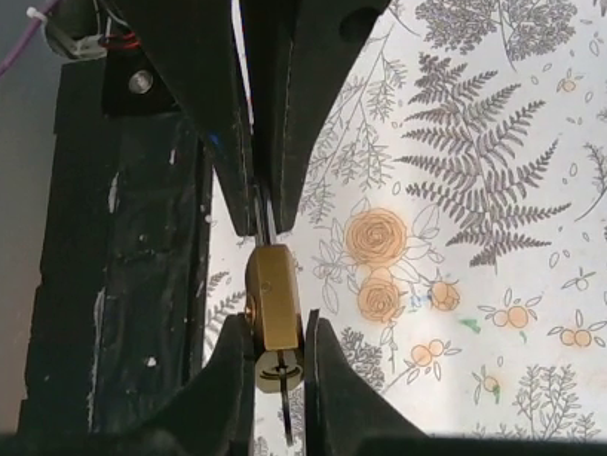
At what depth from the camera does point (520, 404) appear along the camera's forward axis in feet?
1.08

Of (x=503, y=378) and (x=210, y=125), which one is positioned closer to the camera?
(x=210, y=125)

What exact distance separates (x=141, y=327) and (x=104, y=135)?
156 millimetres

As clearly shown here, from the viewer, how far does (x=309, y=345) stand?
0.396 feet

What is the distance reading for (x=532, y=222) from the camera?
1.184ft

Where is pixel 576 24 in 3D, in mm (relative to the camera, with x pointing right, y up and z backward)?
(182, 136, -397)

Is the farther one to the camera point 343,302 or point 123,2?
point 343,302

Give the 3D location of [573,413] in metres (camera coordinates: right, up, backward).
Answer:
(0.150, -0.103, -0.322)

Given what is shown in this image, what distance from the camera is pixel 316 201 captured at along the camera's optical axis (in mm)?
395

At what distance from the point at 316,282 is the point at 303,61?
0.27 meters

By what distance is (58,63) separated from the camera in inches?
19.08

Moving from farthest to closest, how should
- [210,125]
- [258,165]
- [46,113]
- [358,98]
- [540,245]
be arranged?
[46,113]
[358,98]
[540,245]
[258,165]
[210,125]

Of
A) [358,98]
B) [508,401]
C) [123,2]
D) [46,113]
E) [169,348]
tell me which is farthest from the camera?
[46,113]

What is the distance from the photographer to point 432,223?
373 mm

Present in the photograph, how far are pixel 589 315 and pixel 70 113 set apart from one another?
40.0 centimetres

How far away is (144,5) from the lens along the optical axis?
0.301ft

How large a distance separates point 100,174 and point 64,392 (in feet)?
0.53

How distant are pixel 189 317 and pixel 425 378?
0.16 m

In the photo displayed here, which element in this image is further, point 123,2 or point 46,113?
point 46,113

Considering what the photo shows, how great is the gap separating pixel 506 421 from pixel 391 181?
16.3 cm

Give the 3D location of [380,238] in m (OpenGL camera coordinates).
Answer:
(0.049, -0.007, -0.377)

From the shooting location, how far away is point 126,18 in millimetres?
94

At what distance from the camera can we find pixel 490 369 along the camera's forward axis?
33.8 cm
